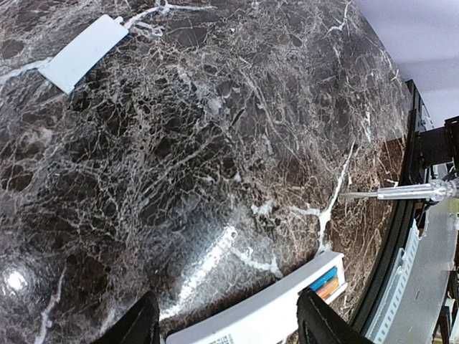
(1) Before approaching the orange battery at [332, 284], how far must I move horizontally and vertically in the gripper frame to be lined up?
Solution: right by 0.084 metres and down by 0.062 metres
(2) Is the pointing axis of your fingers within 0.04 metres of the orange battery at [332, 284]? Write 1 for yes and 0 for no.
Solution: 0
